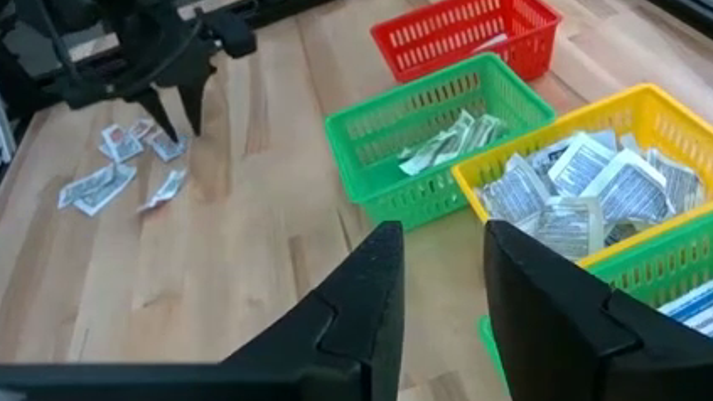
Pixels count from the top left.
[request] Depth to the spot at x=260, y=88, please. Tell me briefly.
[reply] It's 61.0 centimeters away.
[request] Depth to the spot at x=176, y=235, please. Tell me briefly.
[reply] Roughly 48.1 centimeters from the viewpoint.
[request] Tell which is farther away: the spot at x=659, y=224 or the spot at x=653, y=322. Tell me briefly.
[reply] I think the spot at x=659, y=224.
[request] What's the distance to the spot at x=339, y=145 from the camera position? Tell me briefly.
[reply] Roughly 41.6 centimeters.
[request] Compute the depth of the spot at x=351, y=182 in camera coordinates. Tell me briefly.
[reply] Around 37.7 centimeters.
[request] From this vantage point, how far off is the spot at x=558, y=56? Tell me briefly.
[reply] About 48.4 centimeters.
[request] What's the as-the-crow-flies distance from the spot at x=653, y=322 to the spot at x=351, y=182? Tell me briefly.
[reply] roughly 31.4 centimeters
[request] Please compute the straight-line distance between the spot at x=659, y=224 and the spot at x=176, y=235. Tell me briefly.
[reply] Just about 37.3 centimeters.
